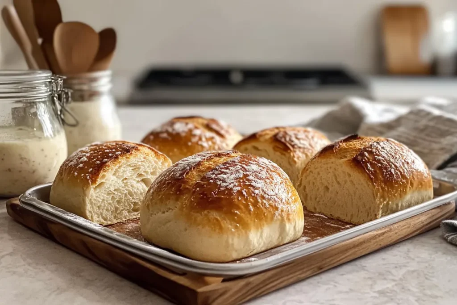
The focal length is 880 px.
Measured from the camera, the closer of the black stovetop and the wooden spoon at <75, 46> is the wooden spoon.
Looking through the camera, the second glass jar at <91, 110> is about 4.2 feet away.
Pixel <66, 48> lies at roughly 4.1 feet from the camera.
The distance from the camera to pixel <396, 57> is 8.7 feet.
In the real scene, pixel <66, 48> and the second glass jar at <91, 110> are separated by 0.3 feet, point to point.
